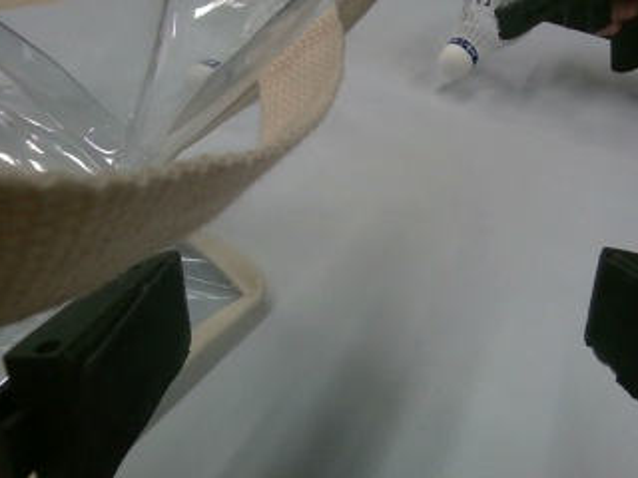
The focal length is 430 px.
farther object (the surface at (x=623, y=445) | the surface at (x=341, y=160))	surface at (x=341, y=160)
the surface at (x=150, y=42) depth value (mm)	345
the surface at (x=485, y=180) depth (mm)	255
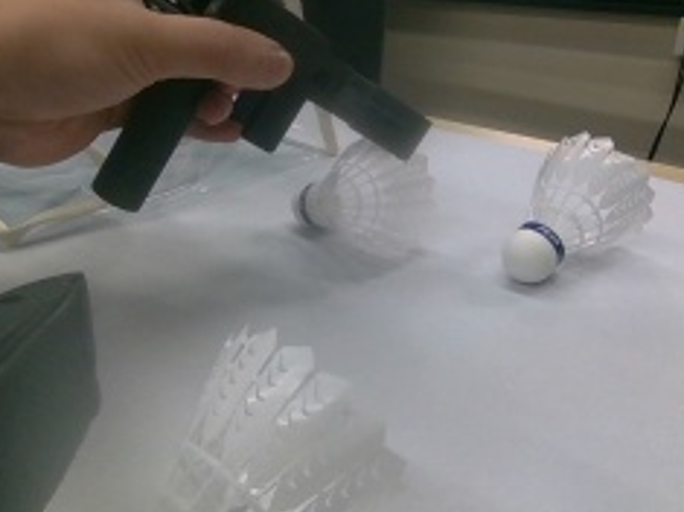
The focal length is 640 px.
farther object (the surface at (x=205, y=295) | the surface at (x=65, y=91))	surface at (x=205, y=295)
the surface at (x=272, y=109) depth value (mm)	283
the surface at (x=452, y=359) depth (mm)	249
